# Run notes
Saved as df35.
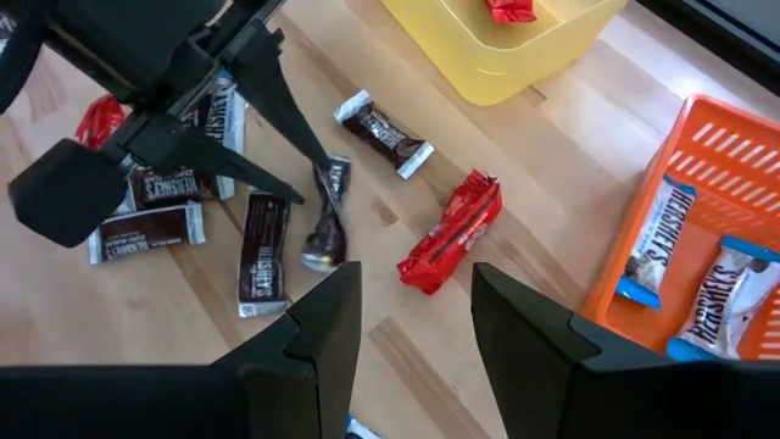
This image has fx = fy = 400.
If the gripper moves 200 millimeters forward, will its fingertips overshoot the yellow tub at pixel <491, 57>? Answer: Yep.
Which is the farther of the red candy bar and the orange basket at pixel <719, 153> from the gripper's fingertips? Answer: The orange basket.
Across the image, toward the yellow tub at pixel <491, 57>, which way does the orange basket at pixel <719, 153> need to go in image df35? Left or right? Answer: Left.
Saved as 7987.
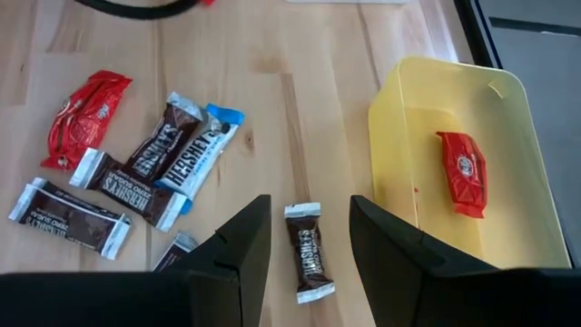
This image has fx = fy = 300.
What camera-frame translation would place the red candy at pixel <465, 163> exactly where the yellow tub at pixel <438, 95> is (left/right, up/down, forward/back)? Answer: Left 17 millimeters, up 67 millimeters, forward 16 millimeters.
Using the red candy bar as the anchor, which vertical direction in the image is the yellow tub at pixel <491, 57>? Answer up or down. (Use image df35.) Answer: Up.
